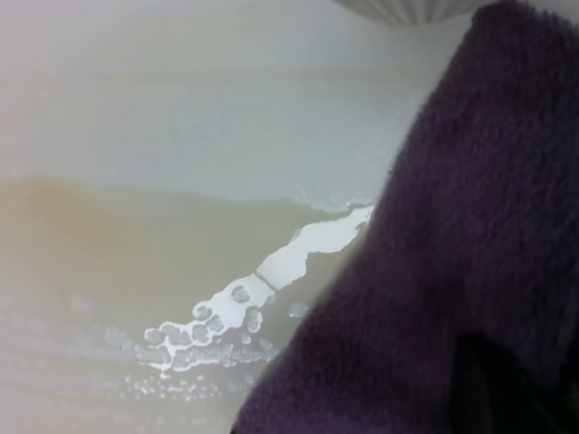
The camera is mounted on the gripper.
1. Estimate depth: pixel (435, 58). In m, please. Leave out the unit.
0.140
2. need distance pixel (351, 224) to pixel (294, 94)
In m, please. Leave out the unit.
0.037
3. I'm wondering how far pixel (435, 58) is from pixel (463, 214). In m, please. Leave out the unit.
0.044
4. Depth order question: does pixel (351, 224) come after pixel (463, 214) going away from the camera? Return a boolean.
True
5. Measure the straight-line distance from pixel (404, 73) to pixel (155, 232). In m, please. Leave out the unit.
0.078
6. How far off is pixel (294, 94) from whoever took this picture? In m, please. Leave out the unit.
0.145
7. what depth is pixel (404, 73) at
In m, please. Leave out the unit.
0.141
8. What's the camera's distance to pixel (425, 74)? In m, please. Leave out the unit.
0.141
